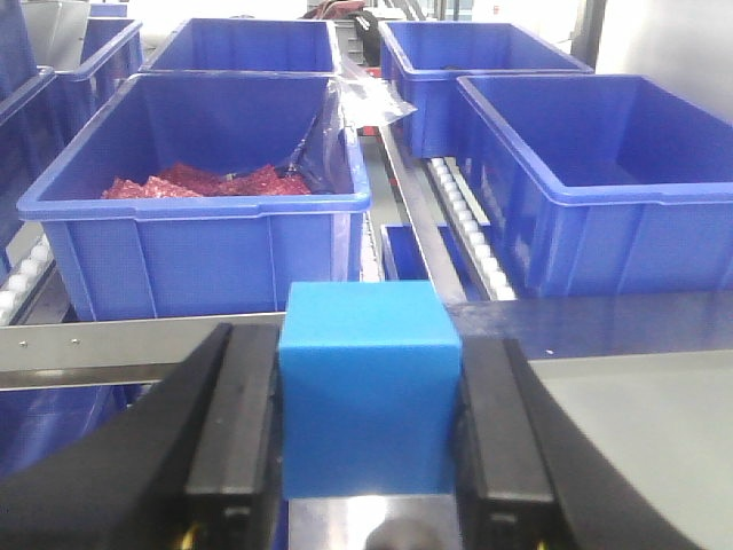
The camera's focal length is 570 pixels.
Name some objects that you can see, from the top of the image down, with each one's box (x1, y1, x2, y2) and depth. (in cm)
- blue plastic bin: [57, 17, 143, 142], 109.2 cm
- blue plastic bin: [141, 18, 340, 72], 134.1 cm
- blue plastic bin: [379, 22, 592, 158], 139.5 cm
- clear plastic bag: [282, 58, 416, 194], 84.4 cm
- blue plastic bin: [18, 73, 370, 320], 60.3 cm
- blue plastic bin: [459, 76, 733, 297], 100.0 cm
- blue plastic bin: [0, 386, 127, 478], 121.2 cm

